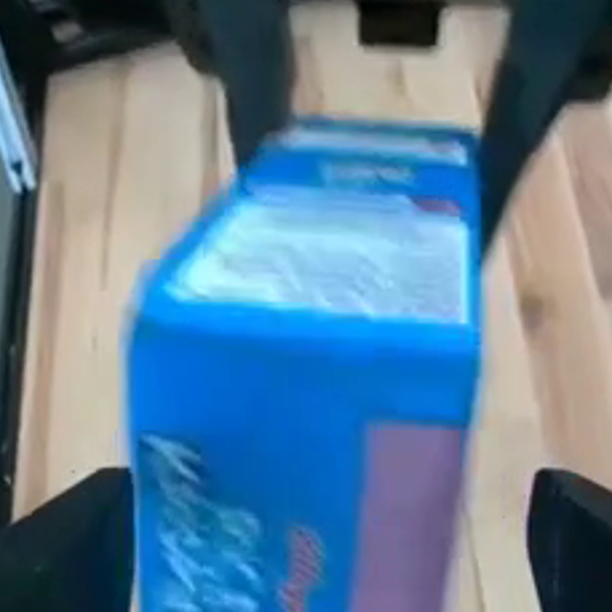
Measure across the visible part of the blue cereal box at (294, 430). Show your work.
True size: about 4.1 cm
Edges: (130, 407), (464, 454)
Apparent size = sqrt((464 - 130)^2 + (454 - 407)^2) = 337 px
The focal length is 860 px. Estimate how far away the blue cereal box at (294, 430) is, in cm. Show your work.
Distance from the camera = focal length * true size / apparent size = 860 * 4.1 / 337 = 10.5 cm
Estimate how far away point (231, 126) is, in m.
0.193
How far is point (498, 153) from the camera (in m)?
0.184
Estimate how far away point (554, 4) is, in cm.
17.9
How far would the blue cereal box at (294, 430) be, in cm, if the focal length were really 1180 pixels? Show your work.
Distance from the camera = focal length * true size / apparent size = 1180 * 4.1 / 337 = 14.4 cm
